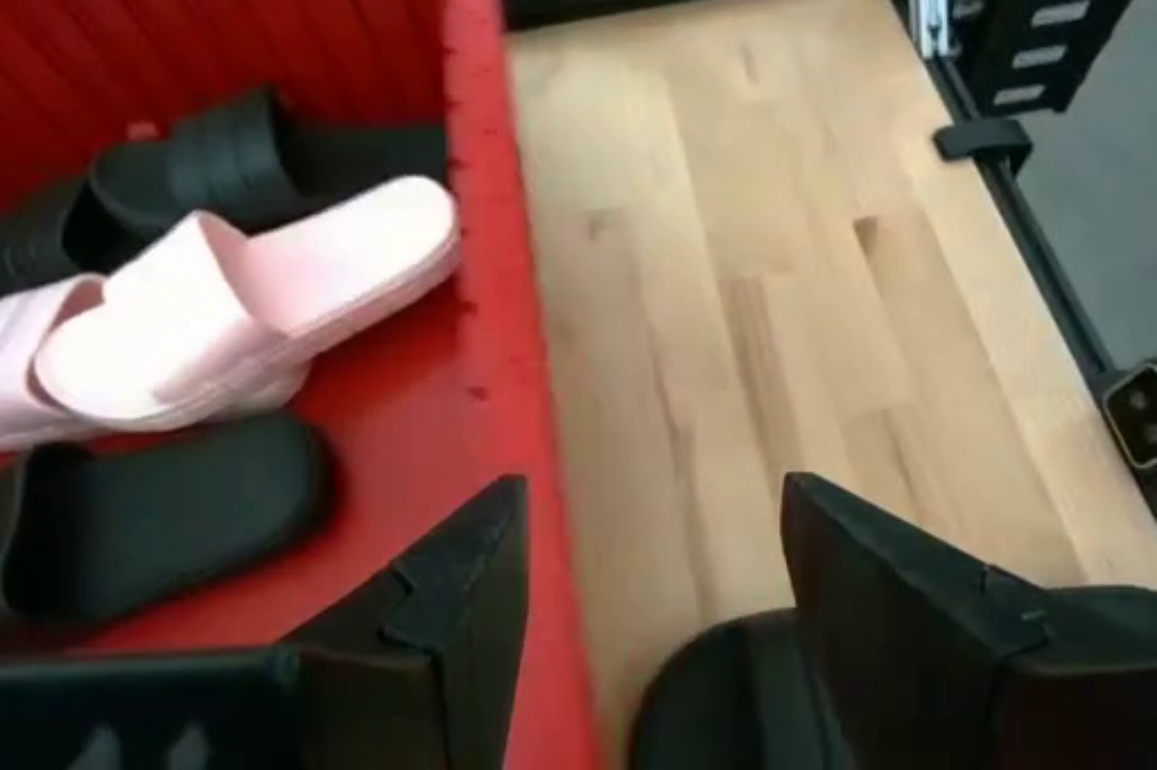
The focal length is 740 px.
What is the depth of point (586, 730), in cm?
17.4
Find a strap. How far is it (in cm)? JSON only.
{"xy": [229, 175], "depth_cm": 43.1}
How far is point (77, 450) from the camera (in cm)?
40.9
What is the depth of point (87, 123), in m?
0.466
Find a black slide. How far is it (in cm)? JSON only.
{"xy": [82, 534], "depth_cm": 38.9}
